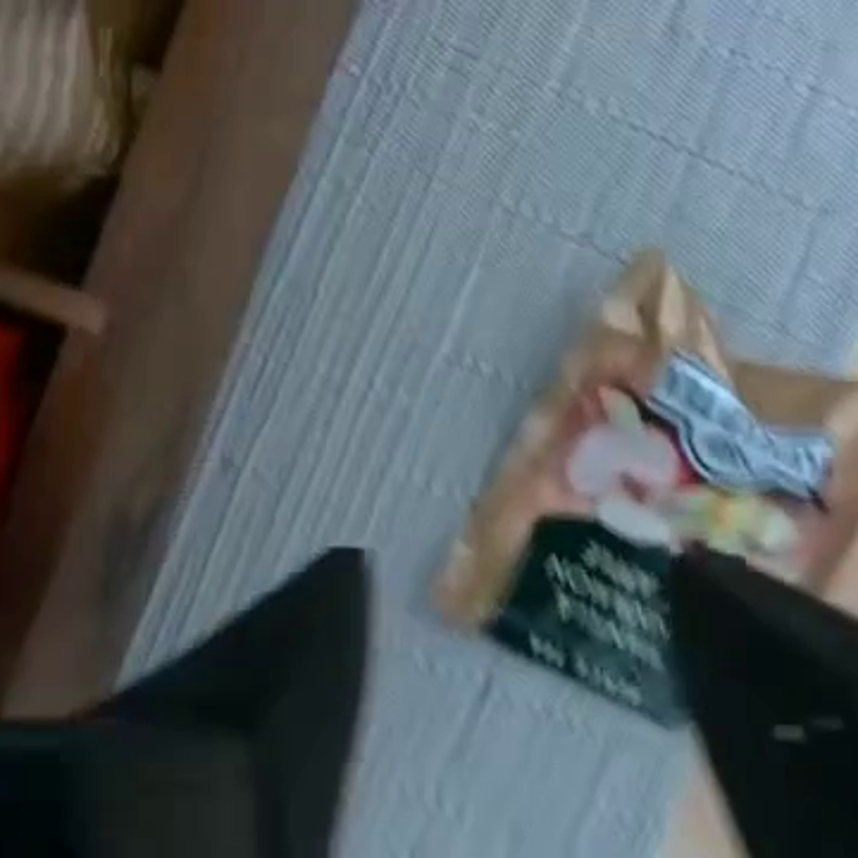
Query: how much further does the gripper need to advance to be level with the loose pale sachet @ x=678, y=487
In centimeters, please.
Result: 4.0
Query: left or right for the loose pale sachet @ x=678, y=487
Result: right
